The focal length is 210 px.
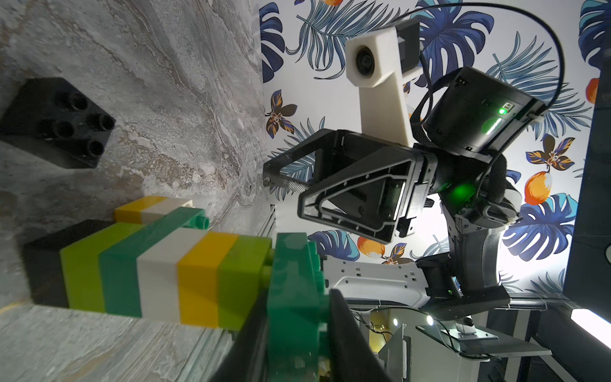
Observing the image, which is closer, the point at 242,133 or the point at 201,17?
the point at 201,17

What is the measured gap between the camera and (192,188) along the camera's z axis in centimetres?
24.4

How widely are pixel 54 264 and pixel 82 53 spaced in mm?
116

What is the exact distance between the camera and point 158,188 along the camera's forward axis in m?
0.191

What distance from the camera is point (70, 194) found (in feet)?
0.406

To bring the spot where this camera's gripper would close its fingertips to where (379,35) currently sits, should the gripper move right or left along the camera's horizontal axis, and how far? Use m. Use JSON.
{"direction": "right", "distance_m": 0.052}

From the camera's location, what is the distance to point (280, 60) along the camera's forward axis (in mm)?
621

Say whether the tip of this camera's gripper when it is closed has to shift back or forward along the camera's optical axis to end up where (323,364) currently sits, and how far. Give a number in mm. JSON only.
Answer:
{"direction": "back", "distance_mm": 37}

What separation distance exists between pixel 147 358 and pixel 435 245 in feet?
2.639

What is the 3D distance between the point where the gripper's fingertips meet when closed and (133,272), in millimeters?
77

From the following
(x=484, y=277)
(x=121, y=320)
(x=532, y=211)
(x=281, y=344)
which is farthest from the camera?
(x=532, y=211)

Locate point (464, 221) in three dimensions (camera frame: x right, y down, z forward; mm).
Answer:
(204, 47, 266)

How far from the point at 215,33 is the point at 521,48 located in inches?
31.91

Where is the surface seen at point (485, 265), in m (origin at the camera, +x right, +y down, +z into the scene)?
(0.274, 0.117, 0.317)

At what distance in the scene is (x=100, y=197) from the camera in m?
0.141

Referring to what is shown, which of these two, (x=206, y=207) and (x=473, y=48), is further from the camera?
(x=473, y=48)

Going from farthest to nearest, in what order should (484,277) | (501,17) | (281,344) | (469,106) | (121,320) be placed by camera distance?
1. (501,17)
2. (484,277)
3. (469,106)
4. (121,320)
5. (281,344)

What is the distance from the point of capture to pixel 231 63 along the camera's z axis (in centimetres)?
35.7

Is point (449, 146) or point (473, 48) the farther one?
point (473, 48)

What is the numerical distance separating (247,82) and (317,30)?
31.2cm

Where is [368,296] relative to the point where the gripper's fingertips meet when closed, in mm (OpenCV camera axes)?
(129, 154, 311)

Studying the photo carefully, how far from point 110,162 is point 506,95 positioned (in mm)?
314

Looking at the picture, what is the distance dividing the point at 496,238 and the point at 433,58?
0.528 metres

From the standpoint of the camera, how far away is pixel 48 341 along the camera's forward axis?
0.373ft

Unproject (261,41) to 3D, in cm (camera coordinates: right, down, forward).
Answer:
(-11.2, -37.3, 61.0)

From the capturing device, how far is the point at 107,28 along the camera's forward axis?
14.5cm

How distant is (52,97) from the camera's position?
4.01 inches
